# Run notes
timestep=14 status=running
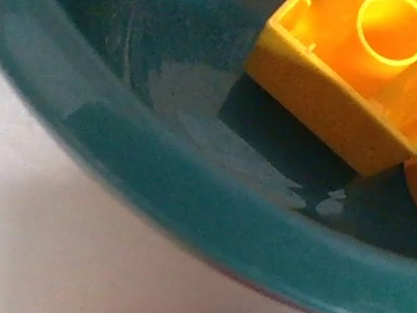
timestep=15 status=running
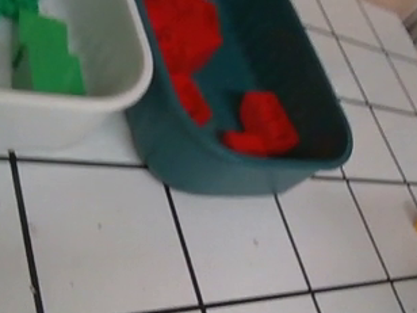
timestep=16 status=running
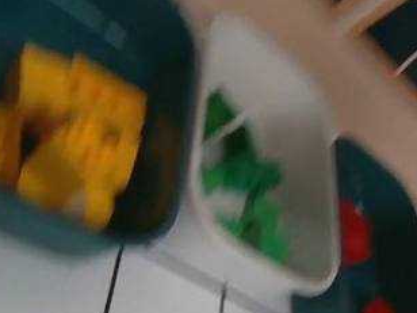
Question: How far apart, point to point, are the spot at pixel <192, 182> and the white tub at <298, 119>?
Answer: ~22.4 cm

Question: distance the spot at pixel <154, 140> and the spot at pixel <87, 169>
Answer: ~11.3 cm

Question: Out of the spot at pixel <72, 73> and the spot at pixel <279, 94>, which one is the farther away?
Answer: the spot at pixel <279, 94>

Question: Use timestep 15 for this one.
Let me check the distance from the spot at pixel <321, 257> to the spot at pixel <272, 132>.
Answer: ~10.4 cm

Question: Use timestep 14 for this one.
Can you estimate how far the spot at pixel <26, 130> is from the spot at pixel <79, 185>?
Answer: ~1.4 cm

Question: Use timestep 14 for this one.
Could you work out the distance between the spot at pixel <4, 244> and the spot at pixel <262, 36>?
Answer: ~5.8 cm

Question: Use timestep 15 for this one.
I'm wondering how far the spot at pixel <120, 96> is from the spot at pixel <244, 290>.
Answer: ~15.0 cm

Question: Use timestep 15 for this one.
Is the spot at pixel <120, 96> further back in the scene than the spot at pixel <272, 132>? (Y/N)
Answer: N

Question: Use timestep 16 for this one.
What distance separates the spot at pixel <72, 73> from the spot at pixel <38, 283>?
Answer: ~15.0 cm

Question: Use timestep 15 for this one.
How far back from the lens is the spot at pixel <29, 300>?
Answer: ~26.6 cm

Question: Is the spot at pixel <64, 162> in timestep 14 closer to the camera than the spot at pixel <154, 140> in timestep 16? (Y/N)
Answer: Y

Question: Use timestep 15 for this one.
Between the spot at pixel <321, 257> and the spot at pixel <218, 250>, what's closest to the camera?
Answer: the spot at pixel <218, 250>

